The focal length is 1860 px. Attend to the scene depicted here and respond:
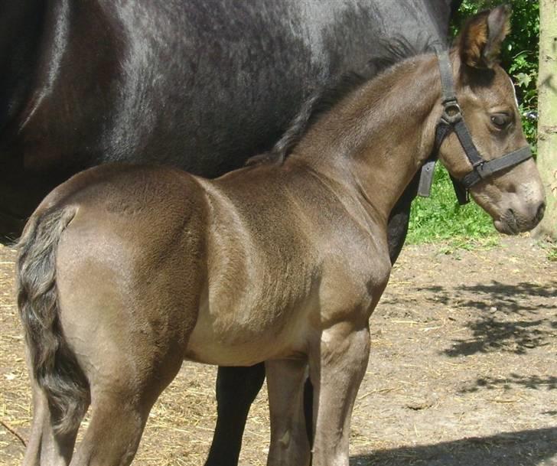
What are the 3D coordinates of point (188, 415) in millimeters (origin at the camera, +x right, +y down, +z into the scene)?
(-450, 911, 9322)

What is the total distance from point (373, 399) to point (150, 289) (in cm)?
499

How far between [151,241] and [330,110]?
177 centimetres

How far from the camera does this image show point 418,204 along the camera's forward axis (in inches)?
686

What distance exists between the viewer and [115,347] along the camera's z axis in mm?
4935

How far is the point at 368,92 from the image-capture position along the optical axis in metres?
6.74

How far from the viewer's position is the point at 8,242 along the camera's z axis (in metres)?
6.29

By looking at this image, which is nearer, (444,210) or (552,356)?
(552,356)

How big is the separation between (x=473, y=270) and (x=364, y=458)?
631 cm

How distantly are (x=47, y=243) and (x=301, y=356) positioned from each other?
59.5 inches

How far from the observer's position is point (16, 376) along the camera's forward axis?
1010 centimetres

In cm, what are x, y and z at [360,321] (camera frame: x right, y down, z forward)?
(27, 29, 614)

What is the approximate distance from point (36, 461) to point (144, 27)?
5.12 feet

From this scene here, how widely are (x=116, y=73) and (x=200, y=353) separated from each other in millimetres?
1084

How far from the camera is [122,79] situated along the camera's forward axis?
6172 mm

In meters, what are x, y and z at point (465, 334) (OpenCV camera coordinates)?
(1.21, 0.66, 12.01)

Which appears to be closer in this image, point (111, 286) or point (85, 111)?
point (111, 286)

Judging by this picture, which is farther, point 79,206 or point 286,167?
point 286,167

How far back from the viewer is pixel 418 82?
6642 mm

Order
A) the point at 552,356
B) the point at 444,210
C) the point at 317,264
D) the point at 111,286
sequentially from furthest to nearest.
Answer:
the point at 444,210, the point at 552,356, the point at 317,264, the point at 111,286

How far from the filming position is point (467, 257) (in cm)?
1521

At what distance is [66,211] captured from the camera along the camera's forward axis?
16.7ft

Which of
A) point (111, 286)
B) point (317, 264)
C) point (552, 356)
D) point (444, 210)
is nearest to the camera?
point (111, 286)
